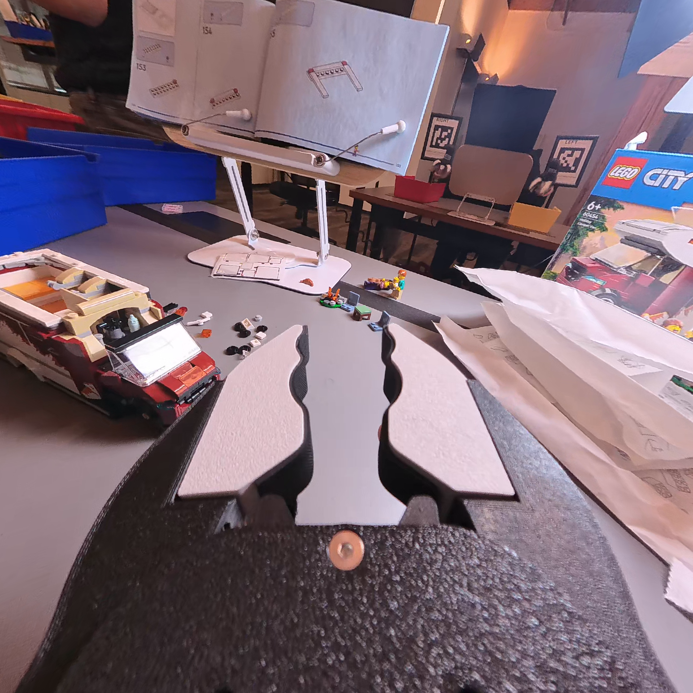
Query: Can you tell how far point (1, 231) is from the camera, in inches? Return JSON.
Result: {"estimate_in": 13.3}
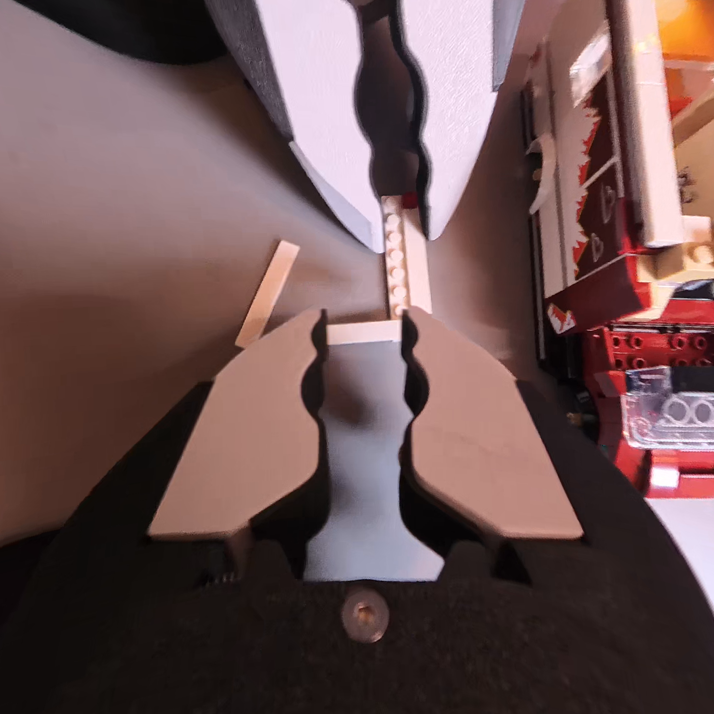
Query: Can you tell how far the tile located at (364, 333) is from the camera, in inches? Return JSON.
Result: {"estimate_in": 6.5}
